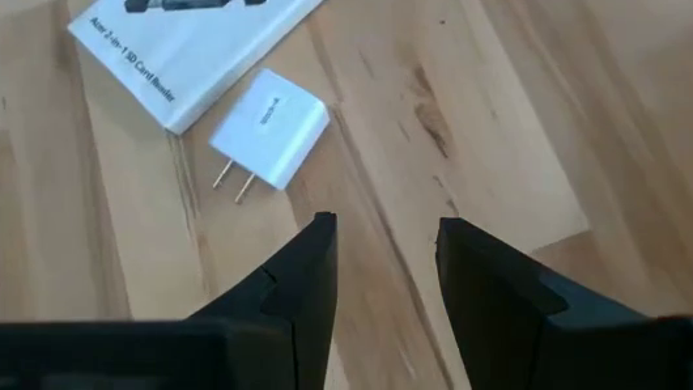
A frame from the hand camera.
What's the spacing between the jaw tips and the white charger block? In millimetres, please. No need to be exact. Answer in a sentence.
Distance from the claw tips to the white charger block is estimated at 101 millimeters.
